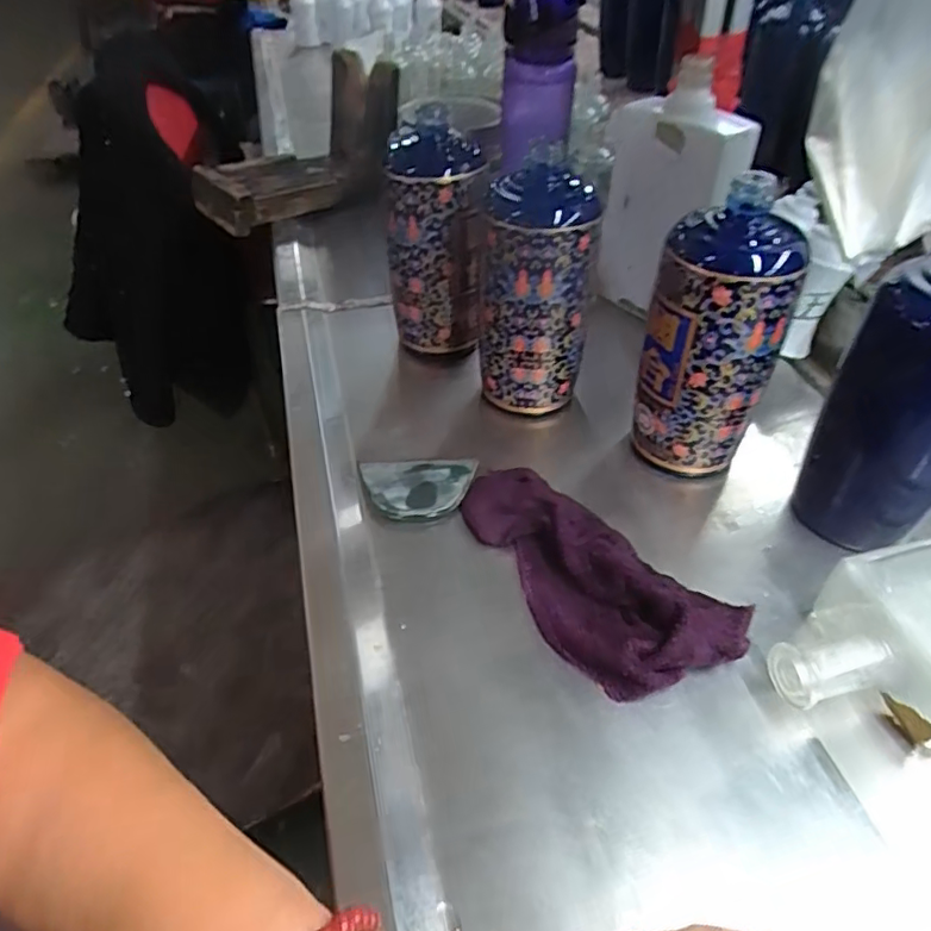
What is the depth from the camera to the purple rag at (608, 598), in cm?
39.9
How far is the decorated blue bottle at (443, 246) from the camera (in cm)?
54.9
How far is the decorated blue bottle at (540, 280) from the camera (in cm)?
48.7
